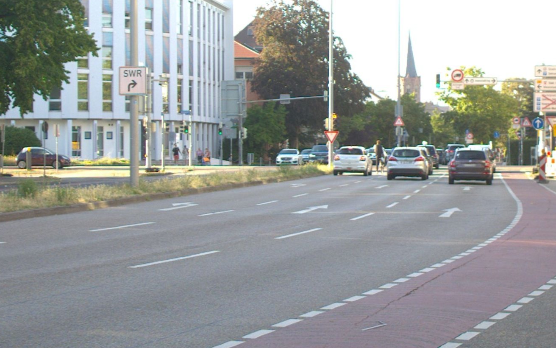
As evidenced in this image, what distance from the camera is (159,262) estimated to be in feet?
58.3

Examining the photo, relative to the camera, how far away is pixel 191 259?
1848 cm

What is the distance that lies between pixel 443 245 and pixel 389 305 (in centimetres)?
864

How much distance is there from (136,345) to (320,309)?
285cm

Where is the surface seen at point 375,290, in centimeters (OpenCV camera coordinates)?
(100, 118, 1494)

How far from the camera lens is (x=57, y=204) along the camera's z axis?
29191 millimetres

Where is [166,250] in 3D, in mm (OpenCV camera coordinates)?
(-1529, 1040, 19904)

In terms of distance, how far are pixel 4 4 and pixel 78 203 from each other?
42262mm

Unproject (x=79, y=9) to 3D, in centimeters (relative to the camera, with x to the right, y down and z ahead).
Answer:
(-931, -762, 6782)

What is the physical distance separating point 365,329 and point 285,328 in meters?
0.65

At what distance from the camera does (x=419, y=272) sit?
676 inches

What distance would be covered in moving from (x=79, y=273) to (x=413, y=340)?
586 cm

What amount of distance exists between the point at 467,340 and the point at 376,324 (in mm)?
1055

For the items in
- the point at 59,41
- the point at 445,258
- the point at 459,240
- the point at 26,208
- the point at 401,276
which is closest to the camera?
the point at 401,276

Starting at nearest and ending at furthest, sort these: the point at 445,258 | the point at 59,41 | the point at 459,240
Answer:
the point at 445,258
the point at 459,240
the point at 59,41

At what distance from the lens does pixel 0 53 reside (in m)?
67.0

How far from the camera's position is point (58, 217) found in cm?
2774

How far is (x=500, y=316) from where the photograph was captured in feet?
42.2

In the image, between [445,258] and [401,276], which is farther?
[445,258]

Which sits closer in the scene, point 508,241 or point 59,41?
point 508,241

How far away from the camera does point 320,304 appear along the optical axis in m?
13.5

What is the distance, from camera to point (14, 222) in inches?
1009
